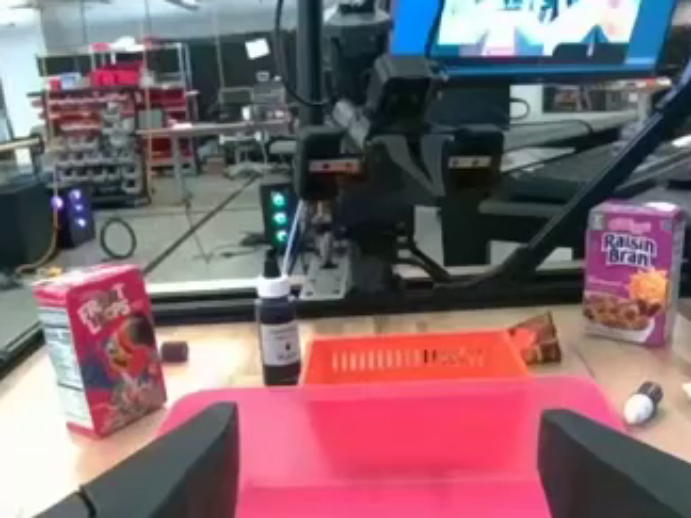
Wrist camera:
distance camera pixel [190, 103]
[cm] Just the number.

446.7

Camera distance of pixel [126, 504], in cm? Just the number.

6.9

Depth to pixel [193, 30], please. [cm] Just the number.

446.8

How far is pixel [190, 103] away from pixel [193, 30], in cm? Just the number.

45.3

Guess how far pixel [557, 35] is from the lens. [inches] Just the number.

27.0

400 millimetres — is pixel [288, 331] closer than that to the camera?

No

